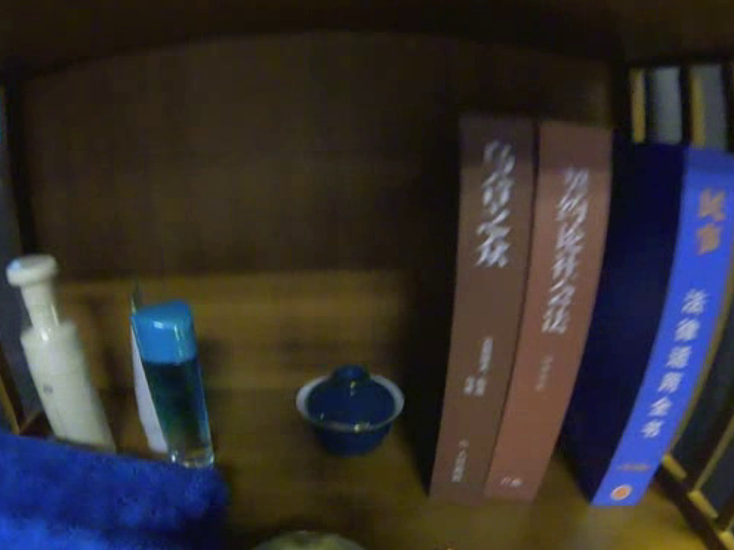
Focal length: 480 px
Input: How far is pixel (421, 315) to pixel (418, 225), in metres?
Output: 0.090 meters
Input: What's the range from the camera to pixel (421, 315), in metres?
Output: 0.417 meters
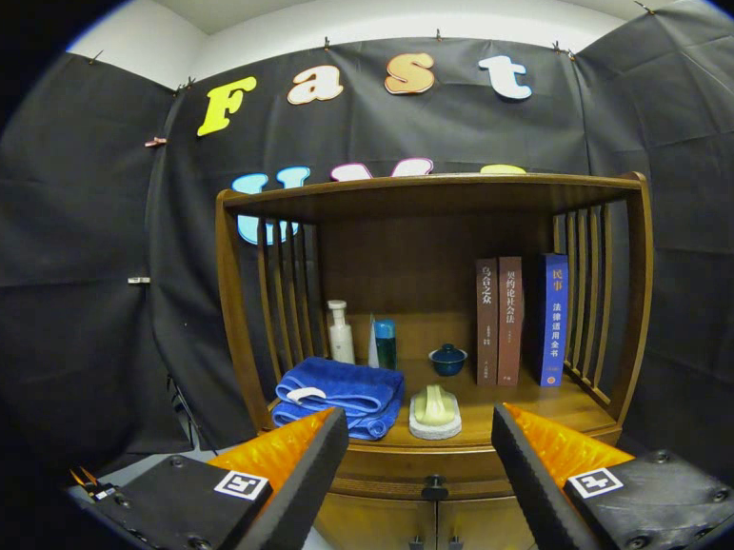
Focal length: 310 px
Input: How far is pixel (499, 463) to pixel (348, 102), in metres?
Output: 1.291 meters
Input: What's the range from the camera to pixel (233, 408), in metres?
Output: 1.247 meters
